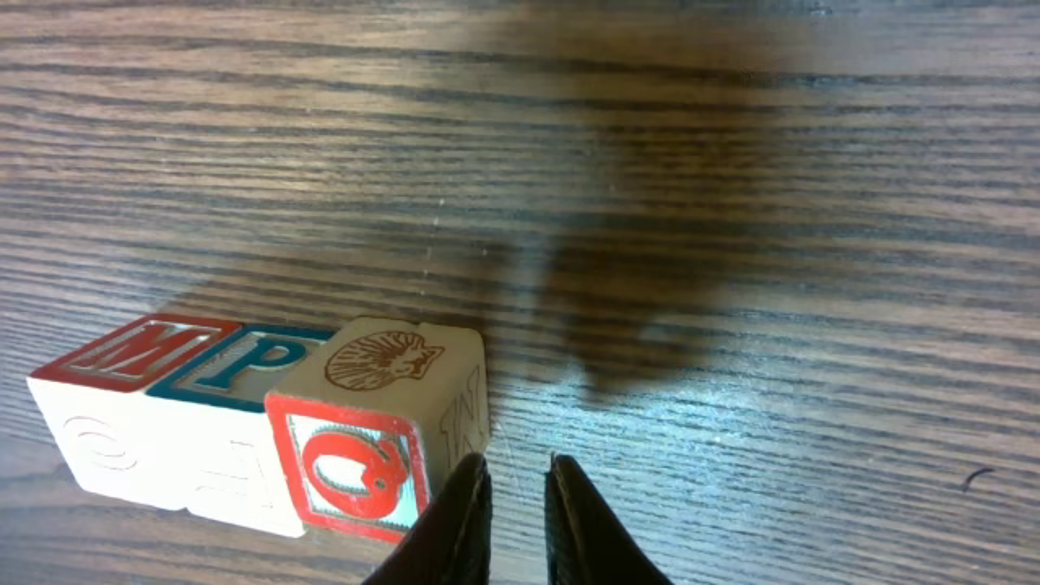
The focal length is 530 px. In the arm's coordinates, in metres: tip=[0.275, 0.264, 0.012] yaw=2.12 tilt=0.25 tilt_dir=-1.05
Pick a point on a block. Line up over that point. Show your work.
Block: at (377, 407)
Where the gripper would land: (538, 416)
Error right in the image: about -0.020 m
Error up in the image: about 0.018 m
Image right, in the arm's axes = (cos(yaw), sin(yaw)) = (cos(2.12), sin(2.12)) = (-0.522, 0.853)
Image up, in the arm's axes = (-sin(yaw), cos(yaw)) = (-0.853, -0.522)
Move = error right * image right + error up * image up = -0.020 * (-0.522, 0.853) + 0.018 * (-0.853, -0.522) = (-0.005, -0.026) m
New position = tip + move = (0.275, 0.264) + (-0.005, -0.026) = (0.270, 0.238) m
Distance to move = sqrt((-0.005)^2 + (-0.026)^2) = 0.026 m
Lined up before the move (within 0.02 m)? 0.026 >= 0.02, so no
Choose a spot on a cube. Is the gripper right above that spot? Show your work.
Cube: at (212, 392)
Where the gripper would land: (538, 416)
Error right in the image: about -0.058 m
Error up in the image: about 0.012 m
Image right, in the arm's axes = (cos(yaw), sin(yaw)) = (cos(2.12), sin(2.12)) = (-0.522, 0.853)
Image up, in the arm's axes = (-sin(yaw), cos(yaw)) = (-0.853, -0.522)
Move = error right * image right + error up * image up = -0.058 * (-0.522, 0.853) + 0.012 * (-0.853, -0.522) = (0.020, -0.056) m
New position = tip + move = (0.275, 0.264) + (0.020, -0.056) = (0.295, 0.208) m
Distance to move = sqrt(0.020^2 + (-0.056)^2) = 0.059 m
Lined up (within 0.02 m)? 0.059 >= 0.02, so no
